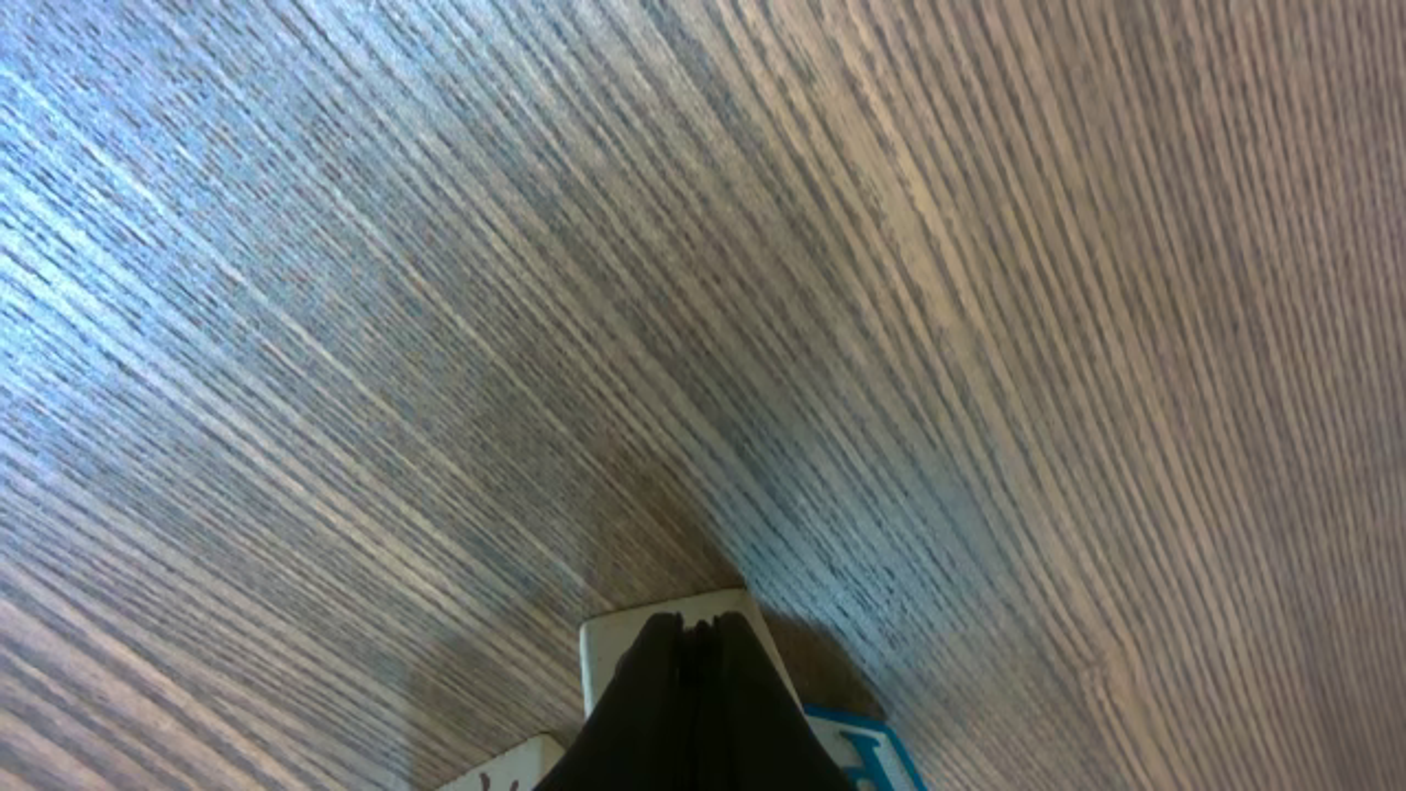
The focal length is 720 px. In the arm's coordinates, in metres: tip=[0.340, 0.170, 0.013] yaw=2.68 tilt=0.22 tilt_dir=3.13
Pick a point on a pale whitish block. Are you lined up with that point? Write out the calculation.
Pale whitish block: at (611, 629)
Going straight down, the gripper lands at: (668, 547)
Offset right in the image ~ -0.010 m
Offset up in the image ~ -0.013 m
Image right, in the arm's axes = (cos(yaw), sin(yaw)) = (cos(2.68), sin(2.68)) = (-0.895, 0.445)
Image up, in the arm's axes = (-sin(yaw), cos(yaw)) = (-0.445, -0.895)
Move = offset right * image right + offset up * image up = -0.010 * (-0.895, 0.445) + (-0.013) * (-0.445, -0.895) = (0.015, 0.007) m
Goal = tip + move = (0.340, 0.170) + (0.015, 0.007) = (0.355, 0.177) m
Length of the move = sqrt(0.015**2 + 0.007**2) = 0.017 m
Lined up (within 0.02 m)? 0.017 < 0.02, so yes
